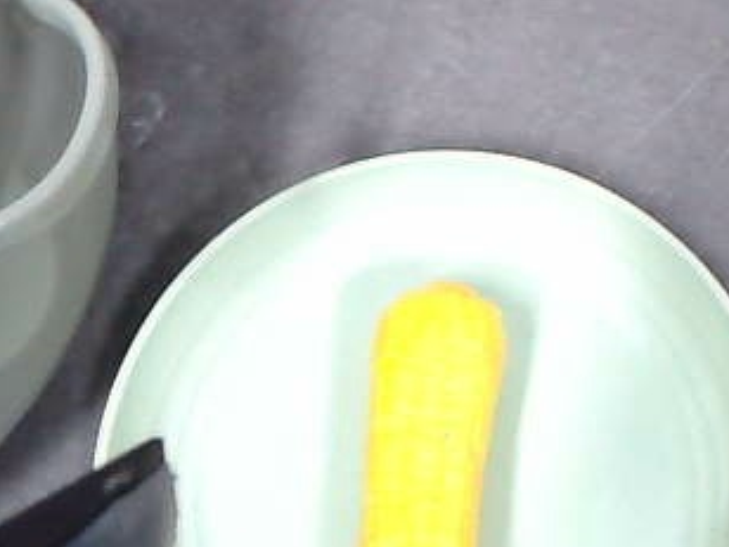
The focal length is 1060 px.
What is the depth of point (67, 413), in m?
0.346
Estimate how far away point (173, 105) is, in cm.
38.5
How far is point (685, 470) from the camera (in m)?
0.328
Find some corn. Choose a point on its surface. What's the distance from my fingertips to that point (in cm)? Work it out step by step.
Where the fingertips would meet: at (462, 465), depth ≈ 13.4 cm
Corn: at (436, 358), depth ≈ 30.6 cm
Forward = object depth − fingertip depth = 30.6 − 13.4 = 17.2 cm
Right of the fingertips ≈ -0.8 cm
Down from the fingertips ≈ 0.3 cm
Distance = √(forward² + right² + down²) = √(17.2² + (-0.8)² + 0.3²) = 17.2 cm
